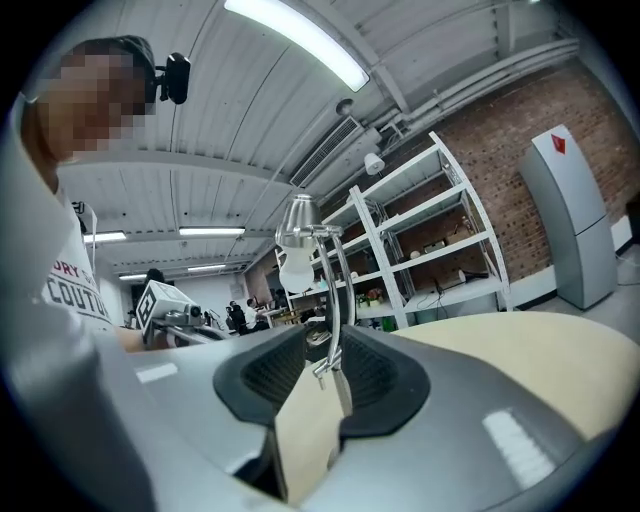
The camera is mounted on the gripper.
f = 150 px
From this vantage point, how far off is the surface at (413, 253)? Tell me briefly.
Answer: The camera is 1.28 metres from the surface at (413, 253).
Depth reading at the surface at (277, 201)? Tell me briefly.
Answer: Somewhere near 2.84 metres.
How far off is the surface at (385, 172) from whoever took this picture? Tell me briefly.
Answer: Around 1.92 metres.
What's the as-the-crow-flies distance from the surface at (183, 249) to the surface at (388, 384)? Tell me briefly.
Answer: About 4.76 metres.
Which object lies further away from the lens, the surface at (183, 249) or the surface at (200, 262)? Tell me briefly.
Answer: The more distant is the surface at (200, 262).
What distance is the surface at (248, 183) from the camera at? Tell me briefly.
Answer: The depth is 2.09 metres.
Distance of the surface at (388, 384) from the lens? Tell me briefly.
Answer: That's 0.06 metres.
